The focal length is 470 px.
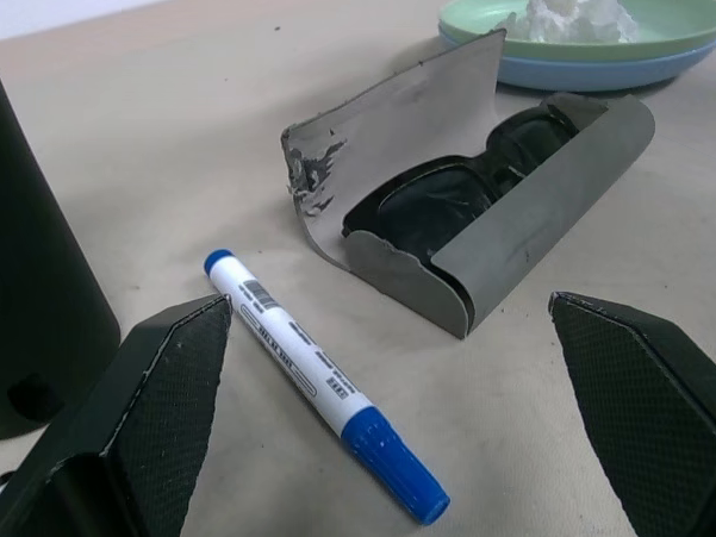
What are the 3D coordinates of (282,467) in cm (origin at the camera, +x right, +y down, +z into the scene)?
(-2.2, 5.9, 13.8)

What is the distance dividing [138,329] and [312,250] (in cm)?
13.9

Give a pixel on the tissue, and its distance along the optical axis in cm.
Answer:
(564, 8), 30.4 cm

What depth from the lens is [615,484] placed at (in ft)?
0.26

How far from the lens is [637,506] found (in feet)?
0.24

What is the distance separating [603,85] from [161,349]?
30.3 centimetres

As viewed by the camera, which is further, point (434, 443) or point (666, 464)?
point (434, 443)

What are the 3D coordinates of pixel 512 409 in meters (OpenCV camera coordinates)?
(0.048, 0.044, 0.145)

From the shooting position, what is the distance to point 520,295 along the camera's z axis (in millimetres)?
180

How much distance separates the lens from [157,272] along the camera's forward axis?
212mm

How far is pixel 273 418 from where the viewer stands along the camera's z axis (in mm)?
151

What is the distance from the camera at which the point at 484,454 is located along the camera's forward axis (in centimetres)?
13.5

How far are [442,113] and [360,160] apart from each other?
0.06 metres

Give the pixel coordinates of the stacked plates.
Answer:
(636, 54)

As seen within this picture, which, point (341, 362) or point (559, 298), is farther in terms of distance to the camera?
point (341, 362)

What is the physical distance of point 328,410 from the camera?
0.14 meters

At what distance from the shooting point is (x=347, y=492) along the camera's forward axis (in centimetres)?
13.1

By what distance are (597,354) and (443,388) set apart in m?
0.07

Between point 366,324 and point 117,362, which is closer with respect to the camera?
point 117,362
